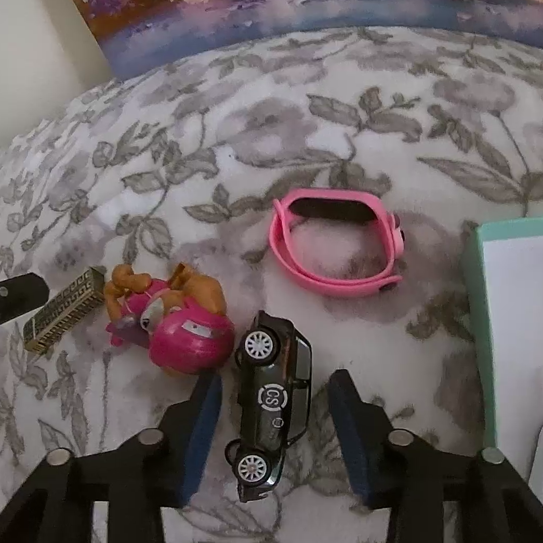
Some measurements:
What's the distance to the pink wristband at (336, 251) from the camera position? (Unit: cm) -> Somewhere near 14.9 centimetres.
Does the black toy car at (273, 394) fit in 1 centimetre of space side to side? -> no
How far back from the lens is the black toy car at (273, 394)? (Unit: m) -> 0.107 metres.
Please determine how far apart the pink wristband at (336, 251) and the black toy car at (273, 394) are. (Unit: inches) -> Close to 3.0 inches.
